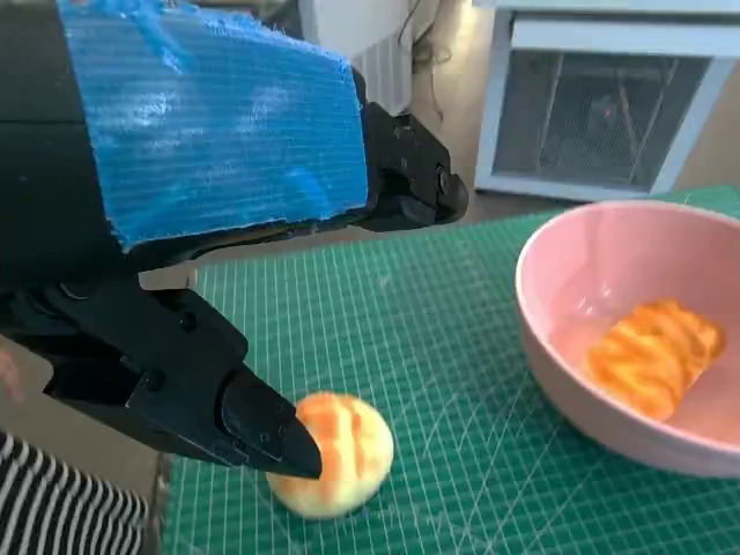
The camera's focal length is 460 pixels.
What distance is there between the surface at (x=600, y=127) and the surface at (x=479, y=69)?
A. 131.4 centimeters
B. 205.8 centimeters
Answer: A
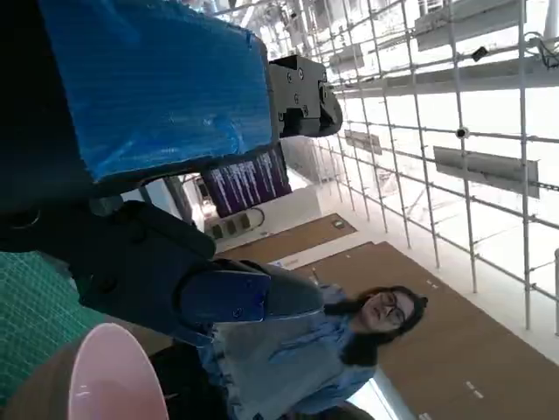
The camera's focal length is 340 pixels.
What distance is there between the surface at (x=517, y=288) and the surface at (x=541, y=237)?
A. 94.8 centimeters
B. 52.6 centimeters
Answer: B
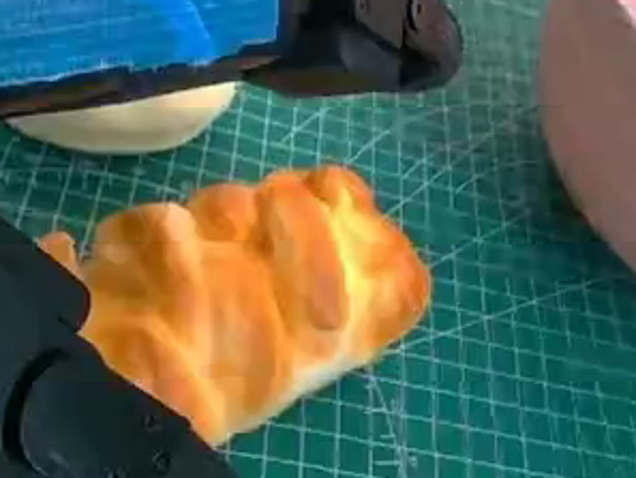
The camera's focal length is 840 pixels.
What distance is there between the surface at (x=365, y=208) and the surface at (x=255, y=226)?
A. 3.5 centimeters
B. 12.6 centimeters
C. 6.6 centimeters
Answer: A
